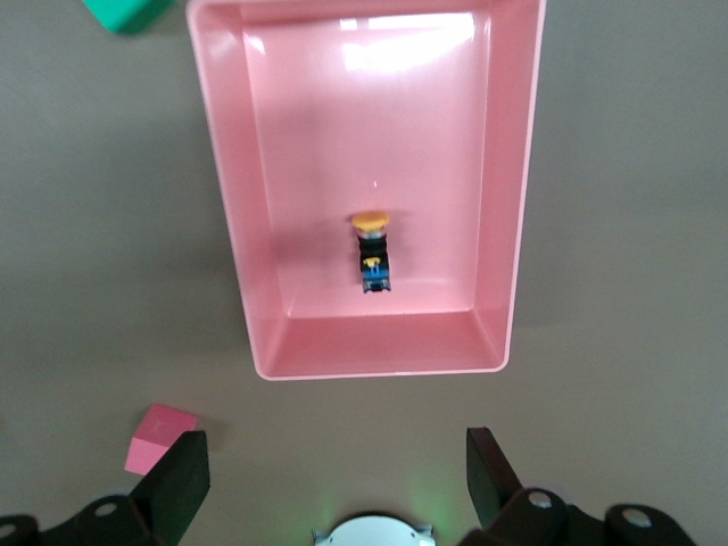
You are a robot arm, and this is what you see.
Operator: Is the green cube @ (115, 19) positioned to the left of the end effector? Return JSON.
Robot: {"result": true}
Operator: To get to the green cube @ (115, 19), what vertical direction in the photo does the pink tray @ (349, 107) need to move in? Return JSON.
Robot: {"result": "up"}
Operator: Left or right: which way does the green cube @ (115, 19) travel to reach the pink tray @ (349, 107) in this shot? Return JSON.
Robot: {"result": "right"}
